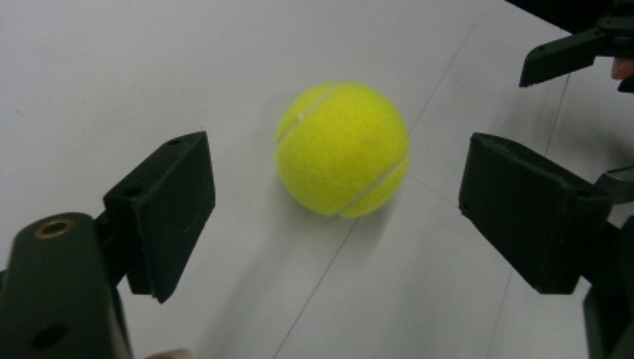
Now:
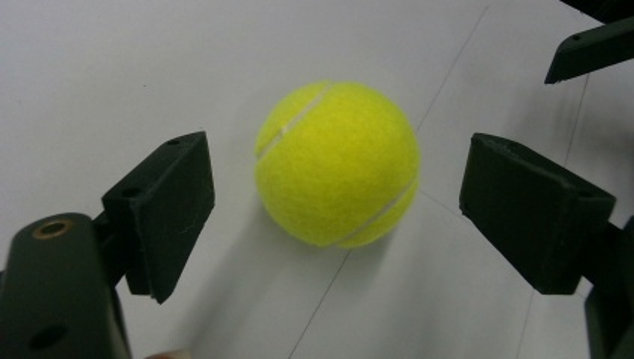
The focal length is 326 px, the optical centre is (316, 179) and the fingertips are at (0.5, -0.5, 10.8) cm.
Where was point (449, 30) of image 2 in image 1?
[440, 45]
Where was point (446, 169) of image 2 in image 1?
[437, 161]
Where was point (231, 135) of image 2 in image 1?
[252, 131]
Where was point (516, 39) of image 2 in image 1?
[502, 52]
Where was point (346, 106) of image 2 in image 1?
[349, 99]
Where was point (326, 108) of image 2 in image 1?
[333, 100]
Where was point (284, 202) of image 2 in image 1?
[301, 174]
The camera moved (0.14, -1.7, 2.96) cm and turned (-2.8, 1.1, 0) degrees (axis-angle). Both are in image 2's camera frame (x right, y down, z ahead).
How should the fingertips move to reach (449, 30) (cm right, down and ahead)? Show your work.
Match in image 1: (440, 45)
Lens distortion: small, but the point shifts too little to triangulate reliably
Depth by eye ≈ 24.2 cm
Right of the camera = (x − centre x) × depth ÷ focal length = (449 − 316) × 24.2 ÷ 326 = 9.9 cm
Down from the camera = (y − centre y) × depth ÷ focal length = (30 − 179) × 24.2 ÷ 326 = -11.1 cm
Offset = (right, down, depth) − fingertips = (9.9, -11.1, 24.2) − (0.5, -0.5, 10.8) = (9.4, -10.6, 13.4) cm
Is that point where the fingertips would close? no
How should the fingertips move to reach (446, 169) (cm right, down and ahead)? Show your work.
Match in image 1: (437, 161)
Lens distortion: small
With the camera's turn undone = (437, 161) rotated by (2.8, -1.1, 0) degrees = (430, 145)
Disparity in y = 145 − 169 = -24 px
Pixels from centre = 145 − 179 = -34 px
Depth = (focal length × move down − pixels from centre × move ahead) ÷ disparity = (326 × (-1.7) − (-34) × 2.96) ÷ (-24) = (-554.2 − (-100.64)) ÷ (-24) = -453.56 ÷ (-24) = 18.9 cm
Right of the camera = (x − centre x) × depth ÷ focal length = (446 − 316) × 18.9 ÷ 326 = 7.5 cm
Down from the camera = (y − centre y) × depth ÷ focal length = (169 − 179) × 18.9 ÷ 326 = -0.6 cm
Offset = (right, down, depth) − fingertips = (7.5, -0.6, 18.9) − (0.5, -0.5, 10.8) = (7.0, -0.1, 8.1) cm
Is that point where the fingertips would close? no
